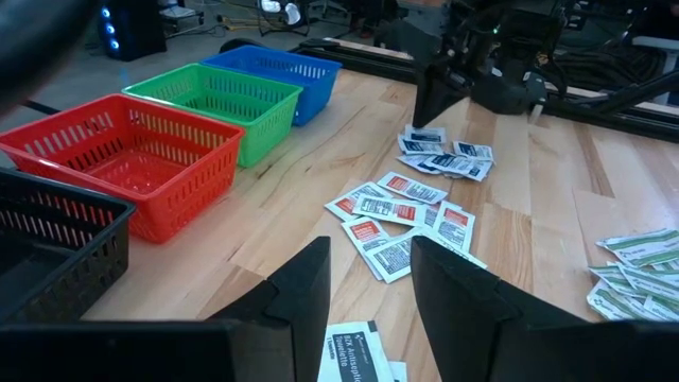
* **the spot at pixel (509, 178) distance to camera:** 15 inches
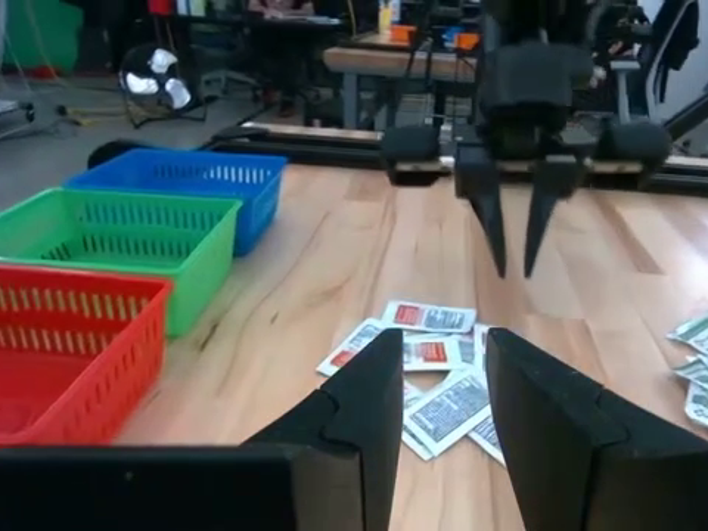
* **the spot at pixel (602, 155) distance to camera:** 12 inches
